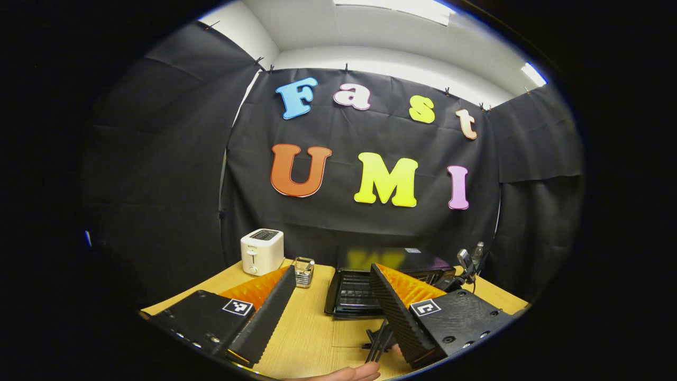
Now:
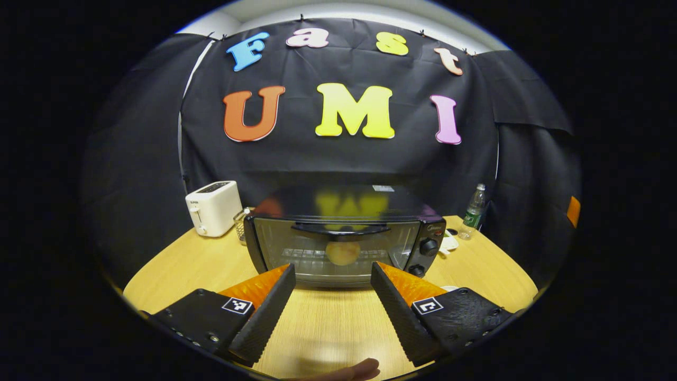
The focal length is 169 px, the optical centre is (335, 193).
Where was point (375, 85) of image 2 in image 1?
[405, 157]
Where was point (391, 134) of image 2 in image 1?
[414, 203]
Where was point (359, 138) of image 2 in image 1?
[388, 206]
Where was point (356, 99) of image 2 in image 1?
[389, 171]
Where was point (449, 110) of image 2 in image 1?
[462, 178]
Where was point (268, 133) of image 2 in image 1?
[313, 193]
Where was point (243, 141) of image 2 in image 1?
[288, 195]
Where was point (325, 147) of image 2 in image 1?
[360, 211]
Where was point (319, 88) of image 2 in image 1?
[360, 156]
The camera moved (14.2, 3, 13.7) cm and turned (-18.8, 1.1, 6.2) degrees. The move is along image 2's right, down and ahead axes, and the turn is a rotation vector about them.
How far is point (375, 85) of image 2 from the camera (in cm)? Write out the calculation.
Match in image 1: (405, 157)
Lens distortion: too large to triangulate
Estimated depth ≈ 58.7 cm
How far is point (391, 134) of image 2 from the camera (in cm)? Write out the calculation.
Match in image 1: (414, 203)
Lens distortion: too large to triangulate
Estimated depth ≈ 64.1 cm
